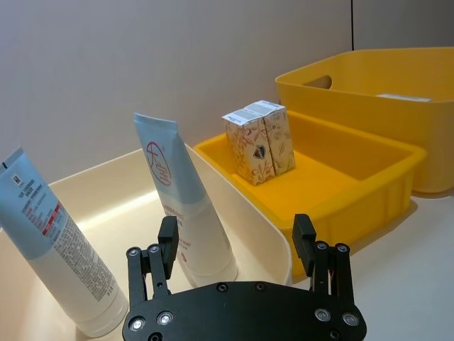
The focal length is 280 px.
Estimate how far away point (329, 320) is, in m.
0.109
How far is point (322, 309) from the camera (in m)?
0.114
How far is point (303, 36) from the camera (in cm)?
49.4
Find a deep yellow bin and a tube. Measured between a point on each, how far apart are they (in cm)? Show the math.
Deep yellow bin: pixel (360, 79), depth ≈ 54.3 cm
Tube: pixel (35, 220), depth ≈ 20.2 cm
Offset in the image plane ≈ 45.6 cm
Depth offset = 54.3 - 20.2 = 34.1 cm
Total distance = sqrt(offset in the image plane^2 + depth offset^2) = sqrt(45.6^2 + 34.1^2) = 56.9 cm
